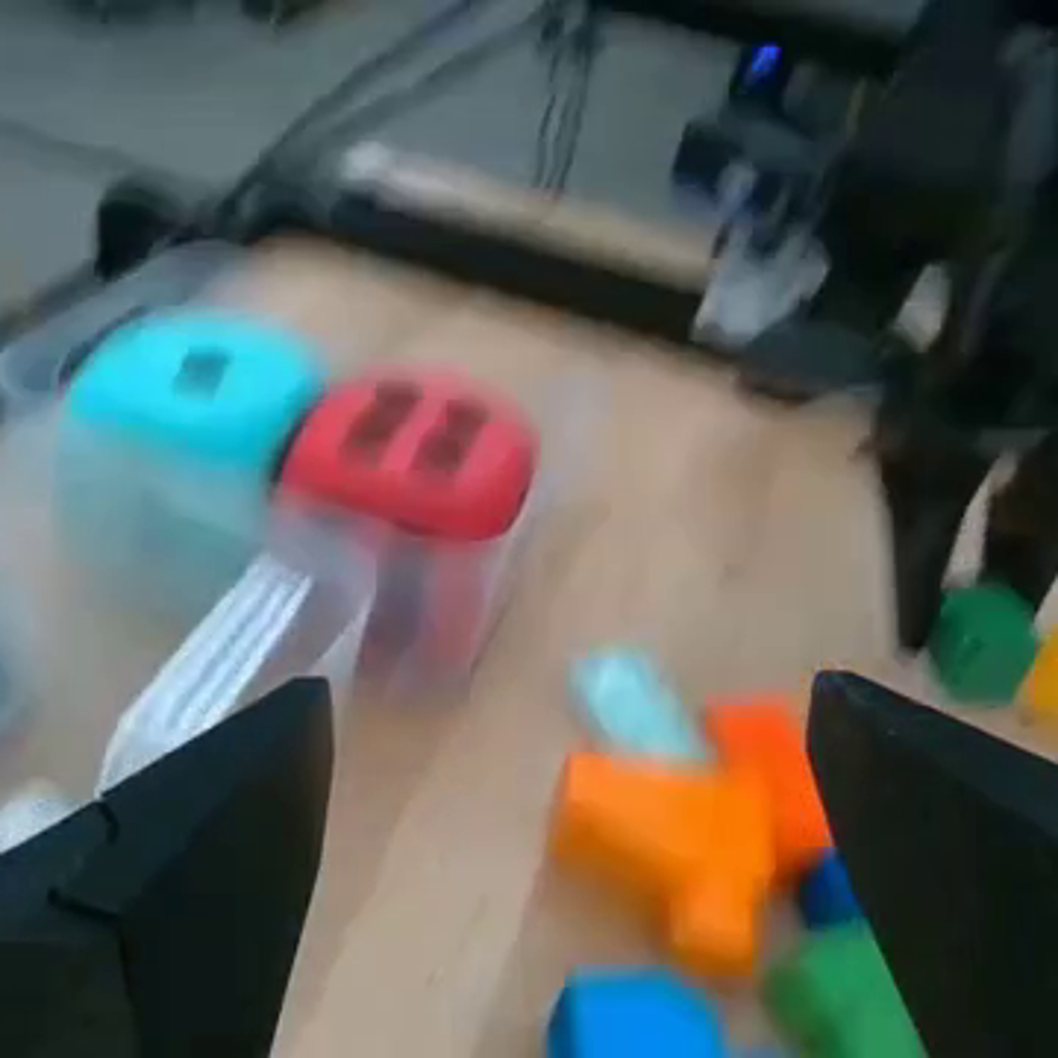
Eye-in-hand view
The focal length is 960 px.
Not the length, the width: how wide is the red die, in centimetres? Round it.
8 centimeters

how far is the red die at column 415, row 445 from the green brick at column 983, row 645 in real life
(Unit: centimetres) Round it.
20 centimeters

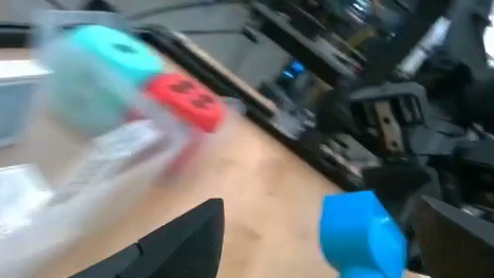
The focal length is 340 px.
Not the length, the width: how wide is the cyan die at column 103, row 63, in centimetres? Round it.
8 centimeters

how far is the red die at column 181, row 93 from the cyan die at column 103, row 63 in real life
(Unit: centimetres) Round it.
7 centimeters

